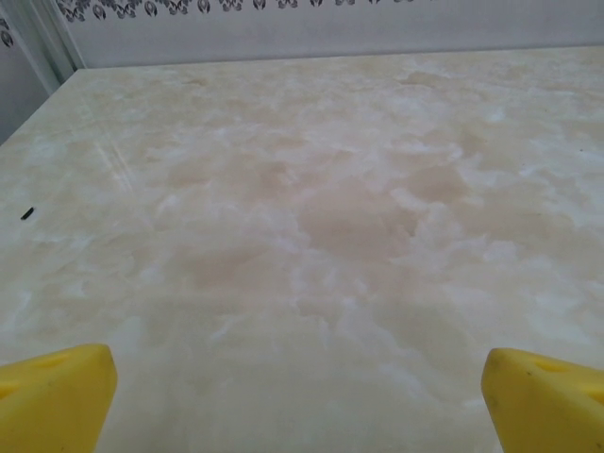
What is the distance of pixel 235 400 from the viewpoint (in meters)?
0.16

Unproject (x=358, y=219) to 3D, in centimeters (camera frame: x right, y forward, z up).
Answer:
(3.8, 22.7, 0.6)

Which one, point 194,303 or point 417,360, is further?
point 194,303

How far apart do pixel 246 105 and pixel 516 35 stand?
0.29m

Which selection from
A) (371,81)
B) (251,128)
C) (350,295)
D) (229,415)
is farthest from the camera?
(371,81)

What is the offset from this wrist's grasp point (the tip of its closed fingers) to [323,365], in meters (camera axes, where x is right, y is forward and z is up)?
(0.012, 0.075, -0.028)

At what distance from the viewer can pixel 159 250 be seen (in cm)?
22.3

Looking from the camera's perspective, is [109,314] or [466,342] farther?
[109,314]

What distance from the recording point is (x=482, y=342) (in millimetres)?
170

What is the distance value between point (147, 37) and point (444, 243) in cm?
37.7

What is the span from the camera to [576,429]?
0.07 metres

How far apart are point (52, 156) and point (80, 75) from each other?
0.16 m

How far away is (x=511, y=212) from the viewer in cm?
22.1

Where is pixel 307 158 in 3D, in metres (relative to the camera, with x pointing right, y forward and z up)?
(0.008, 0.273, 0.052)

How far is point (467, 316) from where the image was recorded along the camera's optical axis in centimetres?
17.9

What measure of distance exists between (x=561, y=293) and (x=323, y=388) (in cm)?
12.7

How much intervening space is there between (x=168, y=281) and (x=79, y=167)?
5.84 inches

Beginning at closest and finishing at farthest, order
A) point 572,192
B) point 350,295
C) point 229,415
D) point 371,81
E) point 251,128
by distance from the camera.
point 229,415 → point 350,295 → point 572,192 → point 251,128 → point 371,81

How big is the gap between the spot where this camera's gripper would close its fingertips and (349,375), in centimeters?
8.0

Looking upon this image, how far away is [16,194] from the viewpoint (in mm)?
270

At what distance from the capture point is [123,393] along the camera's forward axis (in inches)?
6.55

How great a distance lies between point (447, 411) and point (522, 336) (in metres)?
0.05

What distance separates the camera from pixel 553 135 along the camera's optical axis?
0.27m

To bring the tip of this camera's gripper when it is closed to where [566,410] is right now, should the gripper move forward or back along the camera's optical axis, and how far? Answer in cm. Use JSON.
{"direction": "back", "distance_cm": 2.7}

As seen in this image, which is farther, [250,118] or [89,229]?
[250,118]

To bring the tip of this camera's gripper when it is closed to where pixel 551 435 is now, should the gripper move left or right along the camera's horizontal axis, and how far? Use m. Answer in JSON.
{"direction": "right", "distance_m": 0.048}

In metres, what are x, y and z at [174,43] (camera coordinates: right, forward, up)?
(-0.133, 0.402, 0.203)
